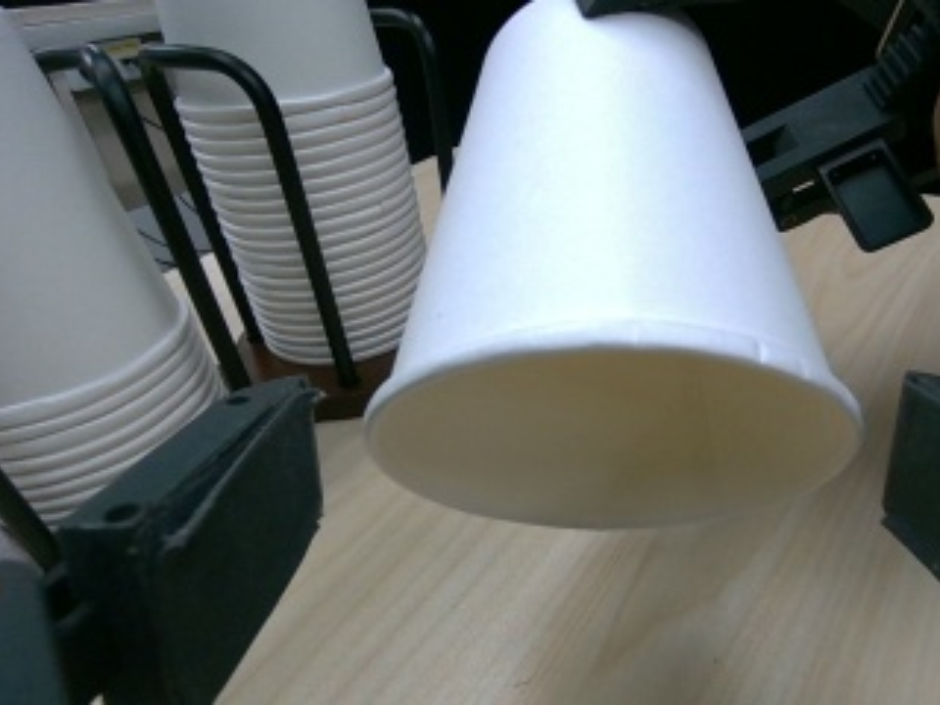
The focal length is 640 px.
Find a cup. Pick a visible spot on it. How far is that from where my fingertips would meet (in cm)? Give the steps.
Where the fingertips would meet: at (607, 395), depth ≈ 11.4 cm
Cup: at (606, 265), depth ≈ 7.9 cm
Forward = object depth - fingertip depth = 7.9 - 11.4 = -3.5 cm
Right of the fingertips ≈ -0.3 cm
Down from the fingertips ≈ -1.8 cm
Straight-line distance = √(forward² + right² + down²) = √((-3.5)² + (-0.3)² + (-1.8)²) = 3.9 cm
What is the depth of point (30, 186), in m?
0.153
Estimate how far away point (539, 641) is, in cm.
16.0
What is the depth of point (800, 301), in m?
0.091
